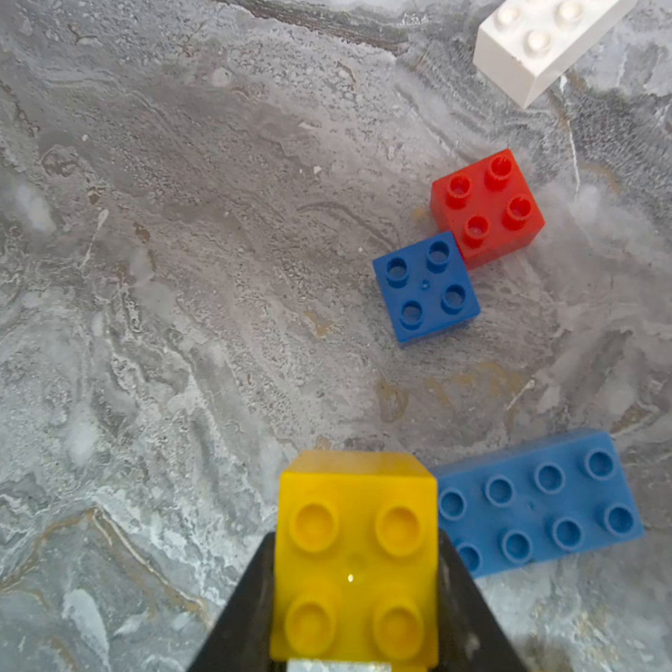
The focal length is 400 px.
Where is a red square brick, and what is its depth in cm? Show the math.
Position in the image: (490, 205)
Opposite edges: (443, 231), (530, 190)
Apparent size = √((530 − 443)² + (231 − 190)²) = 96 px
Physical size ≈ 3.5 cm
Depth = focal length × physical size / apparent size = 400 × 3.5 / 96 = 14.6 cm
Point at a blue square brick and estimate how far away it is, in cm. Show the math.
Position in the image: (427, 285)
Opposite edges: (411, 245), (441, 330)
Apparent size = √((441 − 411)² + (330 − 245)²) = 90 px
Physical size ≈ 3.2 cm
Depth = focal length × physical size / apparent size = 400 × 3.2 / 90 = 14.2 cm
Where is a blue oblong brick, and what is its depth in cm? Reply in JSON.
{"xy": [539, 504], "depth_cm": 13.4}
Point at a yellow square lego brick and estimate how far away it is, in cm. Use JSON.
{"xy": [355, 514], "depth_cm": 7.8}
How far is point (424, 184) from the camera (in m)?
0.175
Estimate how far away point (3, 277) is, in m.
0.199
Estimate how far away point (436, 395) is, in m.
0.160
